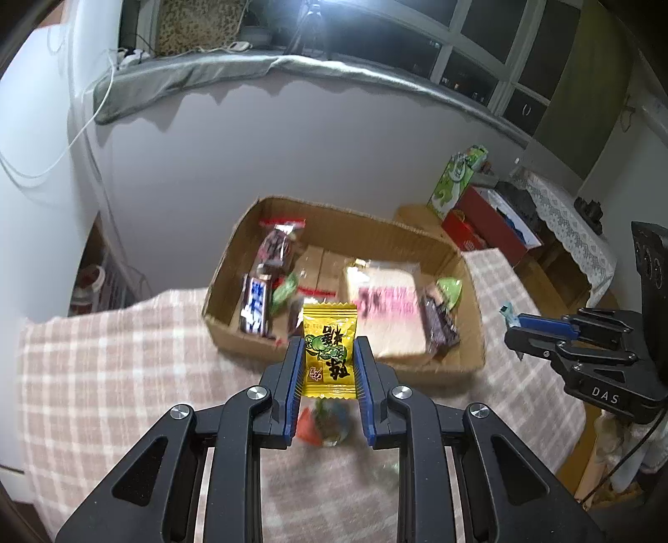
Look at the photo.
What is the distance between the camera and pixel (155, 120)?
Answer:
That's 38.1 centimetres.
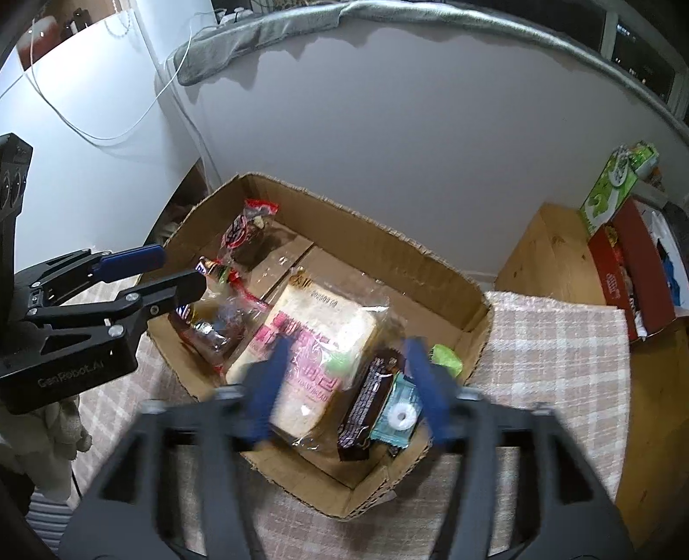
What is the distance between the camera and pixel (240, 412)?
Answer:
That's 6.8 centimetres.
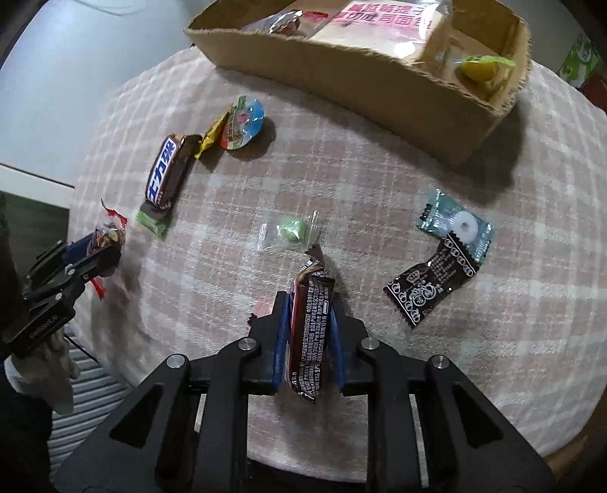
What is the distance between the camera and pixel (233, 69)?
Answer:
That's 17.2 centimetres.
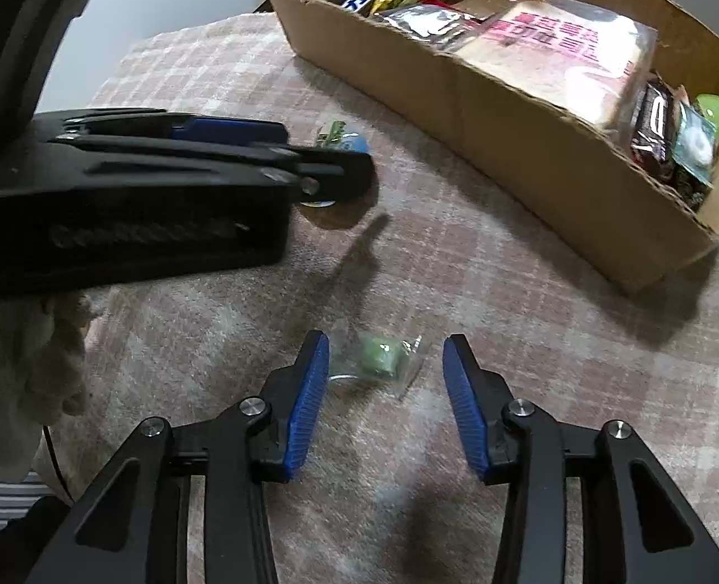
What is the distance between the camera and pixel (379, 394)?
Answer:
That's 12.7 centimetres.
